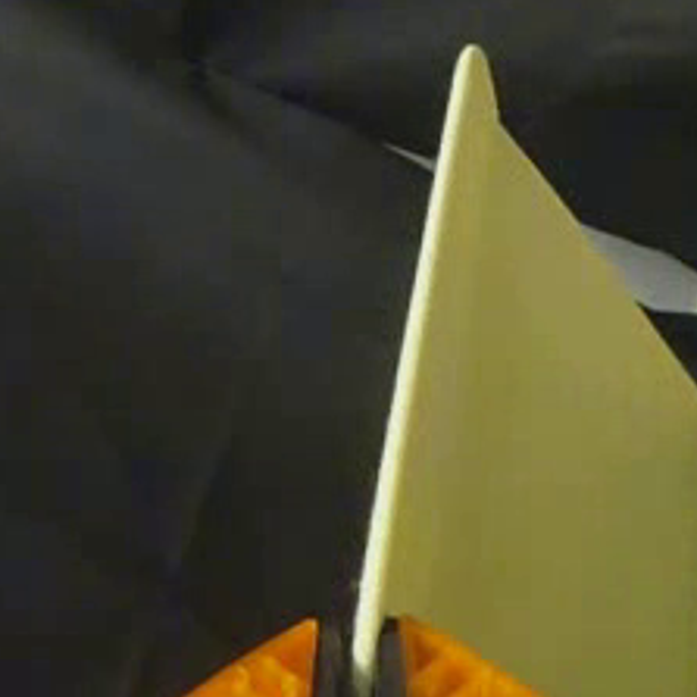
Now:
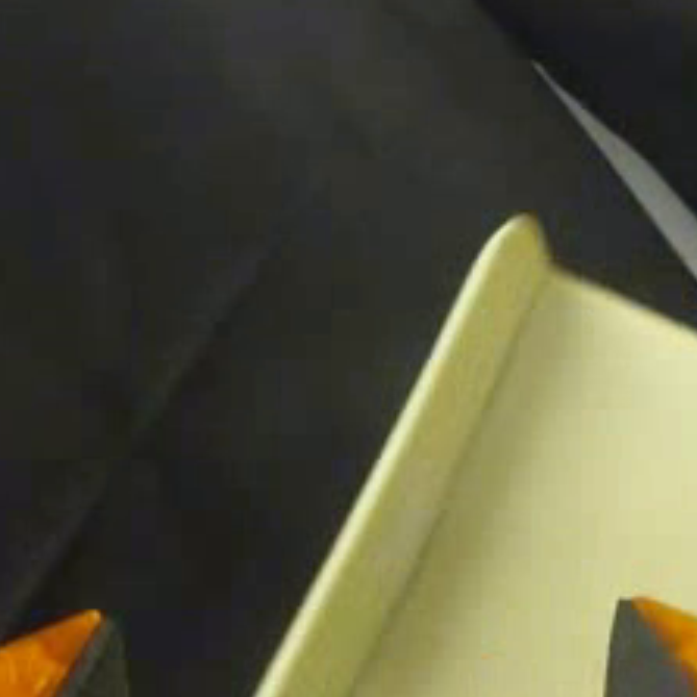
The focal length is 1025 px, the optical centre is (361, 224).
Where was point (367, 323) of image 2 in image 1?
[349, 436]
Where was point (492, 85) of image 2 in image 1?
[388, 205]
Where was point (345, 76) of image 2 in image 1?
[262, 225]
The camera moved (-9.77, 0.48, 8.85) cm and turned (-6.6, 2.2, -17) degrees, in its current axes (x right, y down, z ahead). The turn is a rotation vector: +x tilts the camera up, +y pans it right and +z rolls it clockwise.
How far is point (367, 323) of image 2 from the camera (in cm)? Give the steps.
Match in image 1: (349, 436)
Lens distortion: too large to triangulate
Depth ≈ 83.4 cm
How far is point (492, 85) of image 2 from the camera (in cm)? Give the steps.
Match in image 1: (388, 205)
Lens distortion: too large to triangulate
Depth ≈ 93.8 cm
